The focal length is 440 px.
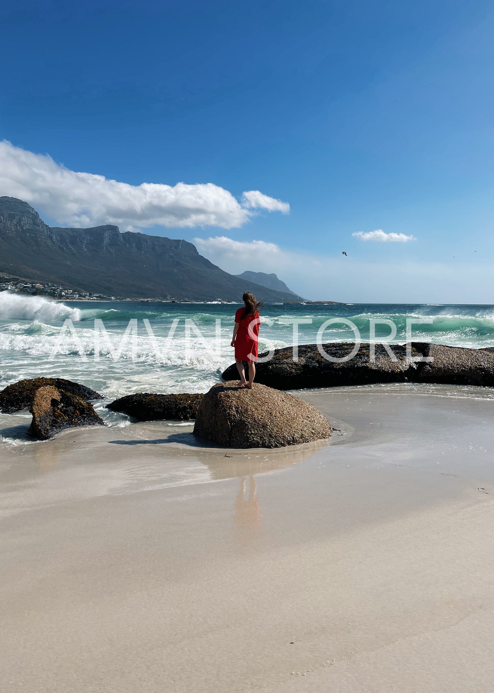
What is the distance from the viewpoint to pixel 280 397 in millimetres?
5738

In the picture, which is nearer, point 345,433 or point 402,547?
point 402,547

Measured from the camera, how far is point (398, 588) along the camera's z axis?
6.76 ft

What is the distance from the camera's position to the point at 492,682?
1.52 m

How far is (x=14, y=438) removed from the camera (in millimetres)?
5645

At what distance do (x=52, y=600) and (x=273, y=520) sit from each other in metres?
1.37

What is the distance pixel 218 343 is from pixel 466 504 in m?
15.1

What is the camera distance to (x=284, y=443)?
199 inches

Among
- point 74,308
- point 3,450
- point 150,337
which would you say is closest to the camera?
point 3,450

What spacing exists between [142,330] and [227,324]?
7410 millimetres

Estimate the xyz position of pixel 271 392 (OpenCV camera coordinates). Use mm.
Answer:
(321, 611, 5762)

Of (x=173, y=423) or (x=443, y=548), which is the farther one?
(x=173, y=423)

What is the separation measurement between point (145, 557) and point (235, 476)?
158cm

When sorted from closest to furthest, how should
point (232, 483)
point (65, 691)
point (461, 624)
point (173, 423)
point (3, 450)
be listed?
point (65, 691) → point (461, 624) → point (232, 483) → point (3, 450) → point (173, 423)

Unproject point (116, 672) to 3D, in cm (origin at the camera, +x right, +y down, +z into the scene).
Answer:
(-47, 117, 157)

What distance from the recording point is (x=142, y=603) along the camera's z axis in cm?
196

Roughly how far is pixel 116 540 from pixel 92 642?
887mm

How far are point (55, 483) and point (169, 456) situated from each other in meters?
1.24

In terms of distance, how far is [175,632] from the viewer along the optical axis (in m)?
1.77

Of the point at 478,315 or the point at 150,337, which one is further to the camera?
the point at 478,315

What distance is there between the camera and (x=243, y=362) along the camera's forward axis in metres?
9.61

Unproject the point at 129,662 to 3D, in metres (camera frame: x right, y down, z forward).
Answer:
(-0.44, 1.17, 1.62)

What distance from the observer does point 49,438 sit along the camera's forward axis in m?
5.67
